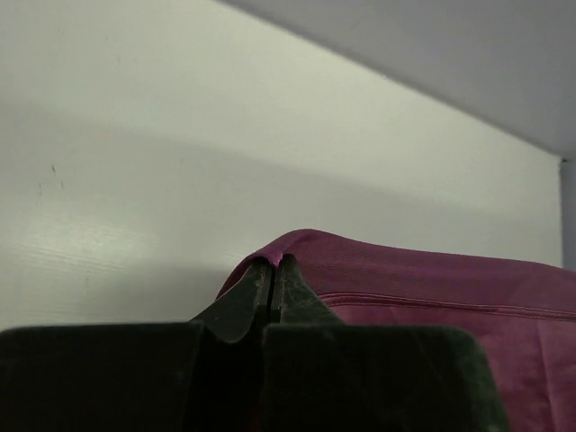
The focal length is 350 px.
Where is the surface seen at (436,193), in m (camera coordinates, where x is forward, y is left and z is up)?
(0.646, -0.268, 0.050)

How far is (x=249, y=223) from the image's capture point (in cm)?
48.2

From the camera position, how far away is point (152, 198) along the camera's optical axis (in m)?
0.432

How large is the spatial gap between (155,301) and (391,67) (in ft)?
1.701

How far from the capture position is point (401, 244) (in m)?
0.592

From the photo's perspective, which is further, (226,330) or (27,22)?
(27,22)

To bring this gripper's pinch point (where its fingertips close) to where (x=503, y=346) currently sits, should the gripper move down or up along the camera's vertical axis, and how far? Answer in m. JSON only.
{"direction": "down", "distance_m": 0.085}

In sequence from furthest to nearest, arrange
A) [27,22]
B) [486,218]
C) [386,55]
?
1. [486,218]
2. [386,55]
3. [27,22]

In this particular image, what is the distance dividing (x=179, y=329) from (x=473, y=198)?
755 mm

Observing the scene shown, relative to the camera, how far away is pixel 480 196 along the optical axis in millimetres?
699

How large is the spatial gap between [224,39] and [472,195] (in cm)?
53.3

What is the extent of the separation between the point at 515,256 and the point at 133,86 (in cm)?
75.6

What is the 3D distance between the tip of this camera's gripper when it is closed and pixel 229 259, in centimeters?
32.3

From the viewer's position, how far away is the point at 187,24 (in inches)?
19.19

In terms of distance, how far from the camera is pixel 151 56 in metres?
0.459

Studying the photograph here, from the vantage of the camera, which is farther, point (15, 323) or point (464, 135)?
point (464, 135)

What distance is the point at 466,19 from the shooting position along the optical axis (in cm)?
48.0

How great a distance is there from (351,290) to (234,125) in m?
0.336

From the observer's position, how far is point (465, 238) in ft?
2.173

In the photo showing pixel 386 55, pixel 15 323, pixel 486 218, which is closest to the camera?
pixel 15 323

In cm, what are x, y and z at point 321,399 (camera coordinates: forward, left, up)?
(3.0, -0.3, -1.5)

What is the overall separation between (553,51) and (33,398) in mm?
685

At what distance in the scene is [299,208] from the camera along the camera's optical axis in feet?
1.703

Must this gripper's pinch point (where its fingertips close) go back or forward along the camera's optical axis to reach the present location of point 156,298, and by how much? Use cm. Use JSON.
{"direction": "forward", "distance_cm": 26.8}

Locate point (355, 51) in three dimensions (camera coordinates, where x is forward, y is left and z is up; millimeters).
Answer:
(572, -105, 277)

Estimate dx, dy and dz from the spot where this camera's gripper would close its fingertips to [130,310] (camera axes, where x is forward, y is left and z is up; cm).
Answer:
(25.4, 17.8, -8.6)

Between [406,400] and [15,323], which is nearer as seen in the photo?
[406,400]
